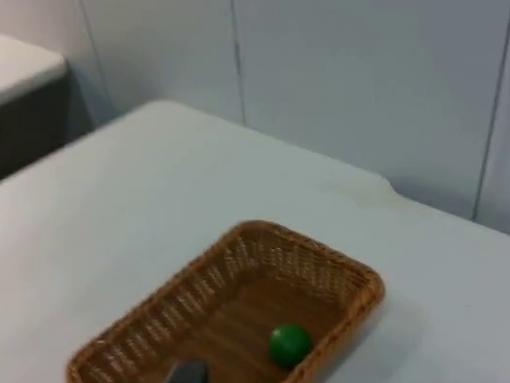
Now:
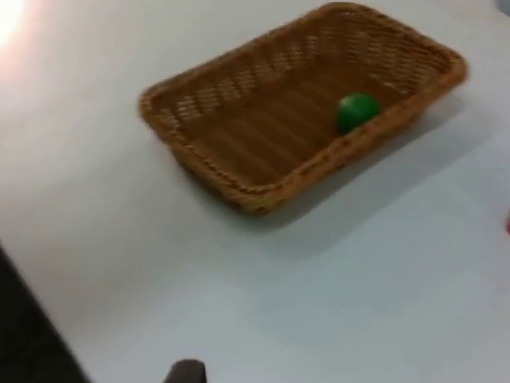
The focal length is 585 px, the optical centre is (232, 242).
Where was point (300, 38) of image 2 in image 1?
[219, 261]
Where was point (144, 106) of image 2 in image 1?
[73, 379]
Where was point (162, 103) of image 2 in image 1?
[91, 363]
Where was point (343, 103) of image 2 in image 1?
[274, 334]
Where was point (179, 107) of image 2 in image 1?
[110, 362]
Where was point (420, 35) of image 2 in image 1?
[329, 250]
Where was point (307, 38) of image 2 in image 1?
[226, 260]
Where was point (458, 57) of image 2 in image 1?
[371, 272]
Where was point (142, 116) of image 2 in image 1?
out of view
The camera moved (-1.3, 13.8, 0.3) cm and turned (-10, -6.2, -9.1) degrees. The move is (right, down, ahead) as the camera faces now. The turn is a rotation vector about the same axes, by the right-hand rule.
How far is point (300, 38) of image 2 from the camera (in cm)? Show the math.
Same point in image 1: (219, 261)
Lens distortion: small
With the camera's turn undone = (219, 261) rotated by (10, 6.2, 9.1) degrees = (288, 161)
Disparity in y = 161 - 38 = 123 px
Pixels from centre = 161 - 242 = -81 px
Depth = (focal length * move down - pixels from centre * move ahead) / disparity = (585 * 13.8 - (-81) * 0.3) / 123 = (8073 - (-24.3)) / 123 = 8097.3 / 123 = 65.8 cm
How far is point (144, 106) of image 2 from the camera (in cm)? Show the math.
Same point in image 1: (73, 379)
Lens distortion: small
With the camera's turn undone = (73, 379) rotated by (10, 6.2, 9.1) degrees = (131, 252)
Disparity in y = 252 - 106 = 146 px
Pixels from centre = 252 - 242 = 10 px
Depth = (focal length * move down - pixels from centre * move ahead) / disparity = (585 * 13.8 - 10 * 0.3) / 146 = (8073 - 3) / 146 = 8070 / 146 = 55.3 cm
